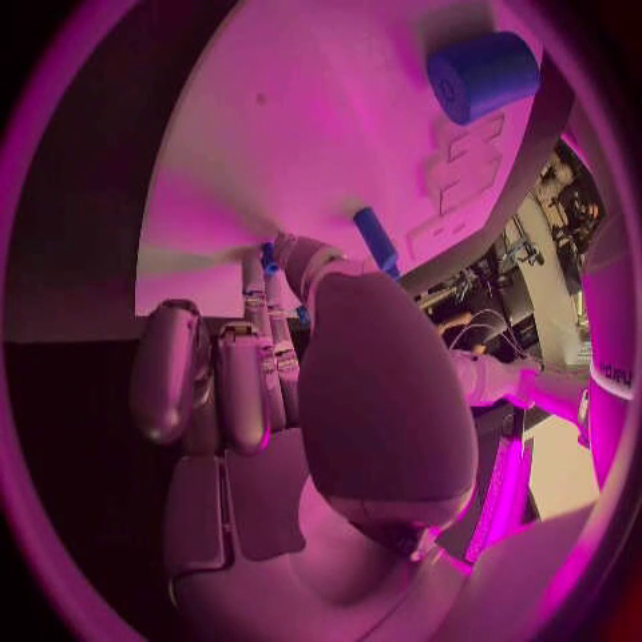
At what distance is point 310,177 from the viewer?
3.52 inches

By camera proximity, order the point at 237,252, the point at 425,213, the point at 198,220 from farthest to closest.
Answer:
the point at 425,213
the point at 237,252
the point at 198,220

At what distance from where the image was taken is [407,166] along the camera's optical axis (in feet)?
0.34

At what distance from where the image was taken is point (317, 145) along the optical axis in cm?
7.4

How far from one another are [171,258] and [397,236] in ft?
0.72

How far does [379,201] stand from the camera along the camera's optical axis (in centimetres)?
12.8

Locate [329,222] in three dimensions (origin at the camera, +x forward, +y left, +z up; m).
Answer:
(0.129, -0.010, 0.060)

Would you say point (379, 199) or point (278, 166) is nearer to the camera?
point (278, 166)

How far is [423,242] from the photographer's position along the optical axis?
216 mm

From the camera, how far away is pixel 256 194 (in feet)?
0.28

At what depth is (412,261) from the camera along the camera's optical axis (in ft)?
0.90

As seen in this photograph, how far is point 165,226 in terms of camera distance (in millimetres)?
73

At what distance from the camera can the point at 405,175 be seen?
0.11 metres

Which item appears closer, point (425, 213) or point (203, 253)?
point (203, 253)

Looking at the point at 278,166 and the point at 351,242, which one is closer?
the point at 278,166

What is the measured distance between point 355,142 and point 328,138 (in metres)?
0.02

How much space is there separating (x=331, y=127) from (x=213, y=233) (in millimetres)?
81

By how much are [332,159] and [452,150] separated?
0.09 m

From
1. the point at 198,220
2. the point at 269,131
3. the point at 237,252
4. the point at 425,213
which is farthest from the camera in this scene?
the point at 425,213

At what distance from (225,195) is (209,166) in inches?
0.68

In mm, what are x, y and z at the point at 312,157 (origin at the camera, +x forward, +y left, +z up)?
(79, 2, 68)

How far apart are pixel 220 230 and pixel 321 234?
7.7 centimetres

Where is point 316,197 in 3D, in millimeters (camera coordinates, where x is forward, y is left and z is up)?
(104, 0, 62)
